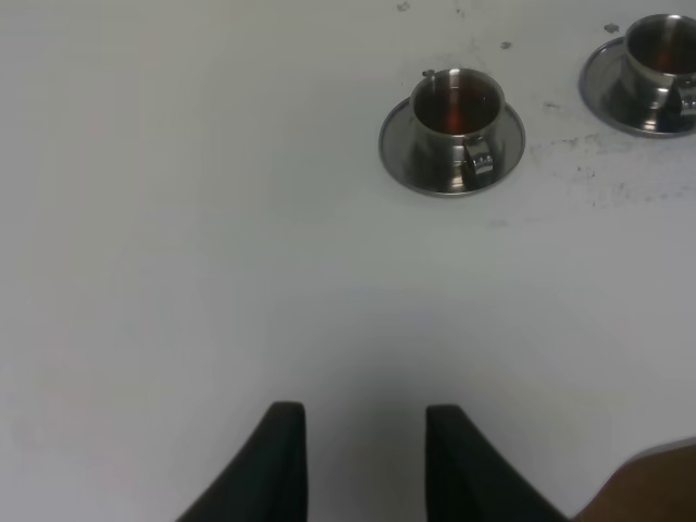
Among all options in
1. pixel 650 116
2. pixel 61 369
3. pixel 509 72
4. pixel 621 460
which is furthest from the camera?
pixel 509 72

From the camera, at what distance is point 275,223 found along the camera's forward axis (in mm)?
435

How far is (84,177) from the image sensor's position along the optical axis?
0.472 metres

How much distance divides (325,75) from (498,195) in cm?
16.9

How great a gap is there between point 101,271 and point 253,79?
187 millimetres

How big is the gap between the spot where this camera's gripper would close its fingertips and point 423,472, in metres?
0.233

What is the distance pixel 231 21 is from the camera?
0.547 m

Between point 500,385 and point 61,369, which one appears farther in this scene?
point 61,369

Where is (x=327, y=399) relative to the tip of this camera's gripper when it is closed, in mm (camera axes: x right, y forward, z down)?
(-18, 243, 45)

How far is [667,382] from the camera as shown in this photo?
353mm

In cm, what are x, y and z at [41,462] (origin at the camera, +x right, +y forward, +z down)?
(-17.1, 36.5, 10.8)

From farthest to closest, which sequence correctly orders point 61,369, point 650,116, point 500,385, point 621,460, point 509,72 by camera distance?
point 509,72, point 650,116, point 61,369, point 500,385, point 621,460

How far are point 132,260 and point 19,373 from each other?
94mm

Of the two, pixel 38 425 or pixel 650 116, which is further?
pixel 650 116

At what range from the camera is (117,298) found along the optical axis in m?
0.416

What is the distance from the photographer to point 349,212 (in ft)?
1.423

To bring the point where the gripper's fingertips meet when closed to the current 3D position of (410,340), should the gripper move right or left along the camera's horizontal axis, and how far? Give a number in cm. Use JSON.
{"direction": "right", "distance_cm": 2.9}

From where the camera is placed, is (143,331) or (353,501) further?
(143,331)

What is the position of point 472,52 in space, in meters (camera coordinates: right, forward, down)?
(0.089, 0.500, -0.160)

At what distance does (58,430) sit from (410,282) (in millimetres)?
219

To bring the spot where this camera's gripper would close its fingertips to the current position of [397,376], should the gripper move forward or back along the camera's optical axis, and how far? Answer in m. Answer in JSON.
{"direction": "forward", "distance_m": 0.246}

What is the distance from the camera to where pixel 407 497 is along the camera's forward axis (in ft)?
1.101

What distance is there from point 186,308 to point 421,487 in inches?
6.96

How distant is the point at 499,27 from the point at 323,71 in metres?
0.140

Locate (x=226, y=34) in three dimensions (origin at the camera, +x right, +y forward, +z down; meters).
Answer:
(-0.103, 0.539, -0.187)

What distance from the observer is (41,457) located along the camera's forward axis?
36.7cm

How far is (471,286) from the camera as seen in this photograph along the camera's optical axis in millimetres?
395
